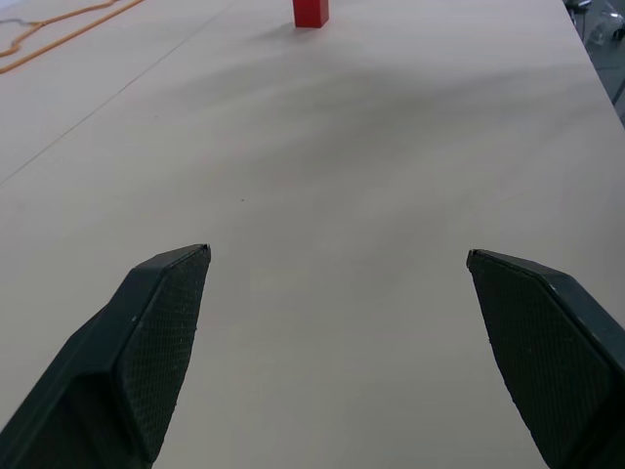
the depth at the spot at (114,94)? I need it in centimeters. Depth: 38.7 centimeters.
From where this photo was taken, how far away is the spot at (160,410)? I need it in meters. I'd estimate 0.069 meters.
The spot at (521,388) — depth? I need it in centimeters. 7.6 centimeters, roughly.
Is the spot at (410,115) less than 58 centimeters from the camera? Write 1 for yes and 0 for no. 1
